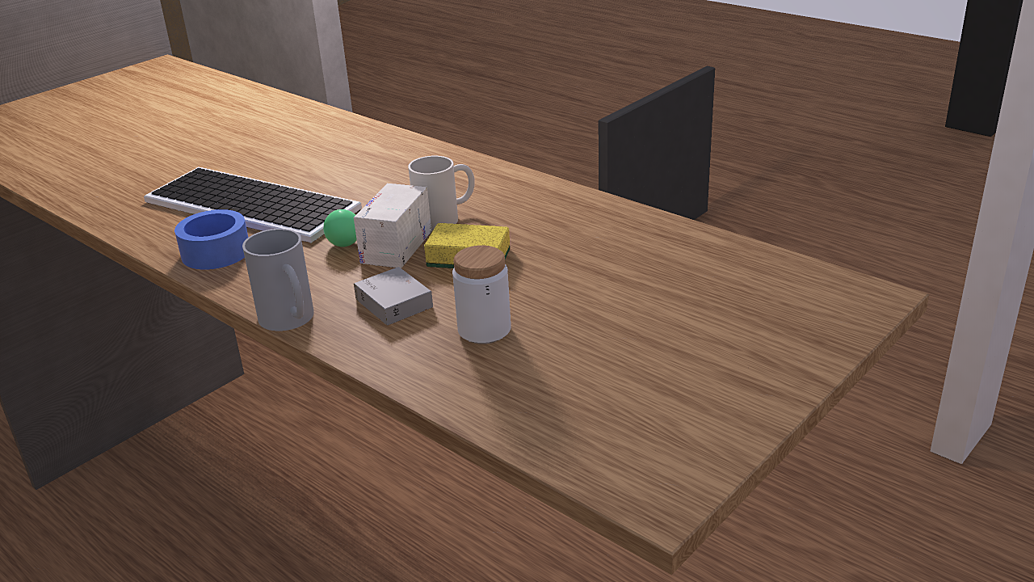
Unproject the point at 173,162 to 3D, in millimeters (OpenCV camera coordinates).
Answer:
(-631, -236, 1868)

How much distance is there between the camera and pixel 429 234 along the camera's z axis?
157.0 centimetres

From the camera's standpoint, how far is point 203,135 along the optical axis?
77.78 inches

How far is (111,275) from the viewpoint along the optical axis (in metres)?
2.511

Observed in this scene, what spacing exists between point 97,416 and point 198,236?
4.141 feet

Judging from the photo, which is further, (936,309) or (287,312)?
(936,309)

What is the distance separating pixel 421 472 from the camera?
8.293 ft

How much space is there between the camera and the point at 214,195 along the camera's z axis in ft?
5.566

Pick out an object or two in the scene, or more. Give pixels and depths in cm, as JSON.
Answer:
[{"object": "sponge", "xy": [461, 238], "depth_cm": 147.5}, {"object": "mug", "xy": [440, 186], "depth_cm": 154.7}]

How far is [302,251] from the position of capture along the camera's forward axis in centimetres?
133.5

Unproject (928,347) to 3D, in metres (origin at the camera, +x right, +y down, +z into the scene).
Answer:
(1.166, 0.161, 2.883)

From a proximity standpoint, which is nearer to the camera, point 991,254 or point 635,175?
point 991,254

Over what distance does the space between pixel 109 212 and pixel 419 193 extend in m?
0.562

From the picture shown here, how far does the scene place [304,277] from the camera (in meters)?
1.346

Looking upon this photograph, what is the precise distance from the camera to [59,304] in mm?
2431

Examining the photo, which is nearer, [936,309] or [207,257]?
[207,257]

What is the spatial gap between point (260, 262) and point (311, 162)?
0.569 metres

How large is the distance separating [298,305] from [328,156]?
0.616 metres
